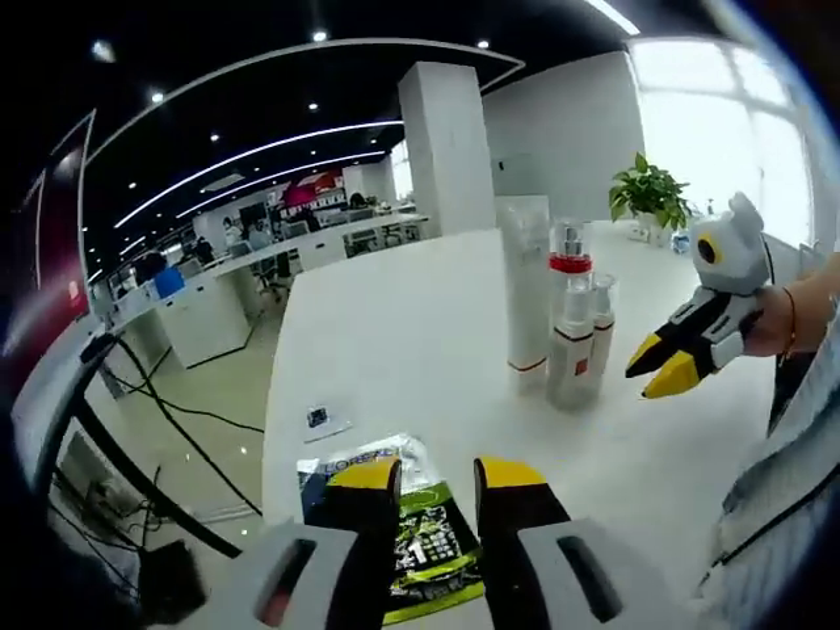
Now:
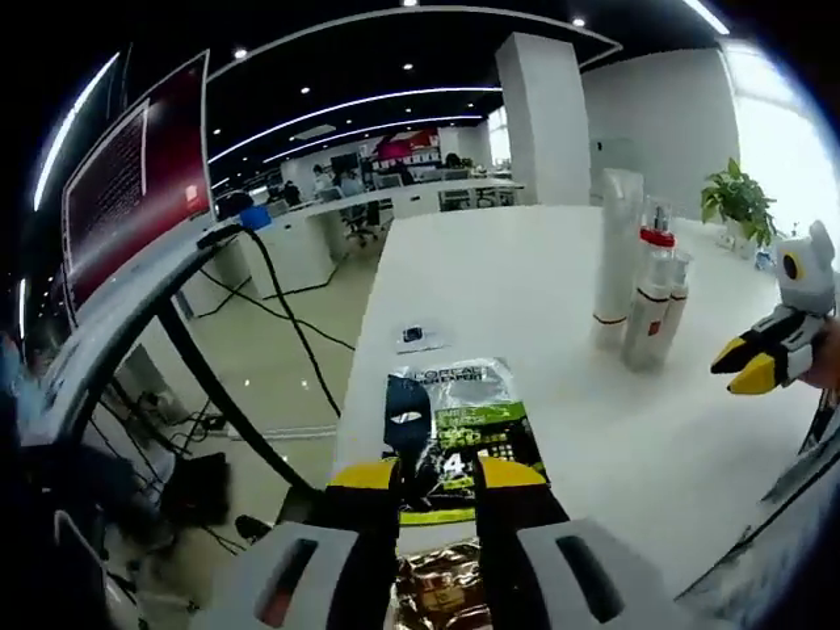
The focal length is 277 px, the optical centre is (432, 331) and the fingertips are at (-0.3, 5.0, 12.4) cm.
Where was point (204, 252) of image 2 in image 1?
[89, 365]
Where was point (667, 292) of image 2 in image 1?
[589, 326]
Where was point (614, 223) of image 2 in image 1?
[519, 256]
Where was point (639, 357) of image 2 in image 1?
[567, 393]
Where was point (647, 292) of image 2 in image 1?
[566, 331]
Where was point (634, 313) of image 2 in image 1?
[555, 351]
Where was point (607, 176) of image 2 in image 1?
[507, 206]
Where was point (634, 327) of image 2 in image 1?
[557, 367]
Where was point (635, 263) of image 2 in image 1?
[549, 298]
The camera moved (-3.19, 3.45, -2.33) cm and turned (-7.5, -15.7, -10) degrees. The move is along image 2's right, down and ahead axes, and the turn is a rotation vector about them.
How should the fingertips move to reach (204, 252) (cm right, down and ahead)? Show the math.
In image 1: (89, 365)
Lens distortion: too large to triangulate
Depth ≈ 16.4 cm
Right of the camera ≈ -18.9 cm
Down from the camera ≈ -6.5 cm
Offset = (right, down, depth) - fingertips = (-18.9, -6.5, 16.4) - (-0.3, 5.0, 12.4) = (-18.6, -11.5, 4.0) cm
Between the fingers? no
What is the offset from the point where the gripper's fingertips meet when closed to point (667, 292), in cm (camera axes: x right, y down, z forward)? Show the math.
In image 1: (589, 326)
Lens distortion: too large to triangulate
Depth ≈ 18.1 cm
Right of the camera ≈ 21.2 cm
Down from the camera ≈ -3.5 cm
Offset = (right, down, depth) - fingertips = (21.2, -3.5, 18.1) - (-0.3, 5.0, 12.4) = (21.5, -8.5, 5.7) cm
Between the fingers? no
